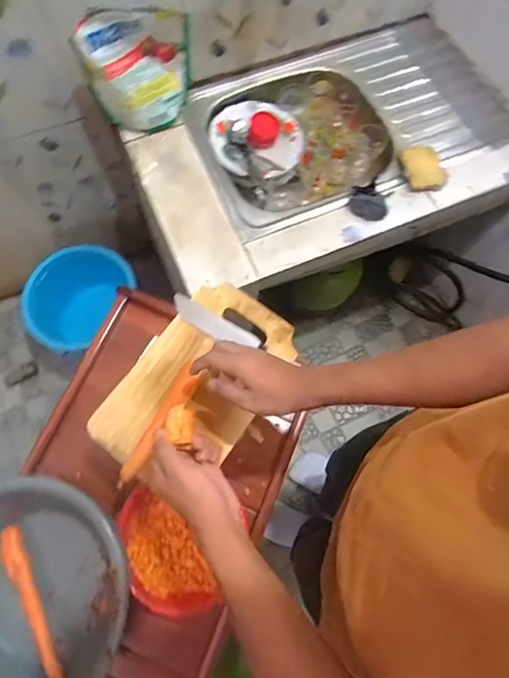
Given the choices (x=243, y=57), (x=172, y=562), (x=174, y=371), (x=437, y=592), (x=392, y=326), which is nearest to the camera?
(x=437, y=592)

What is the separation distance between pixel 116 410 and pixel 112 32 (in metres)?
0.626

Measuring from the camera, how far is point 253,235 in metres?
0.864

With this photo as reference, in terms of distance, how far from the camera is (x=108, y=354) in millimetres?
846

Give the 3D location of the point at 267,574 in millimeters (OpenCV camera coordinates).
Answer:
(10, 210, 435)

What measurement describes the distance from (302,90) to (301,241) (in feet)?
1.355

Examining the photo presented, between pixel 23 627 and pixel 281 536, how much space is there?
0.755 meters

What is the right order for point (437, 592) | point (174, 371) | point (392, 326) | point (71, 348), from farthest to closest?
point (392, 326) > point (71, 348) > point (174, 371) > point (437, 592)

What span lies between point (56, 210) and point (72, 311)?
284mm

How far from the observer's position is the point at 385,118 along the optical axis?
98.4cm

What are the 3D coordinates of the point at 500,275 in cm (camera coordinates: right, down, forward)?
(61.5, -16.7, 115.2)

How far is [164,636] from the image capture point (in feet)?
2.473

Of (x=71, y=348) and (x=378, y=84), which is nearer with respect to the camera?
(x=378, y=84)

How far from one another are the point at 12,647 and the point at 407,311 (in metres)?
1.328

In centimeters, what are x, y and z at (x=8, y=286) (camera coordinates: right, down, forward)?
(-80.3, -17.7, 142.2)

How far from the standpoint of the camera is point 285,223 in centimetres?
87.8

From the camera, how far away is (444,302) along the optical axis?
149.1 centimetres

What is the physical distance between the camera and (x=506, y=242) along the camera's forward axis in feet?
3.604

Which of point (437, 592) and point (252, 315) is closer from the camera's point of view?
point (437, 592)

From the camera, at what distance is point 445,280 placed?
1416 millimetres

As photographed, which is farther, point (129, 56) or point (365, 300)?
point (365, 300)

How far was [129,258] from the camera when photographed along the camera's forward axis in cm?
137.7

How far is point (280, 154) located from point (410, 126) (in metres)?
0.297
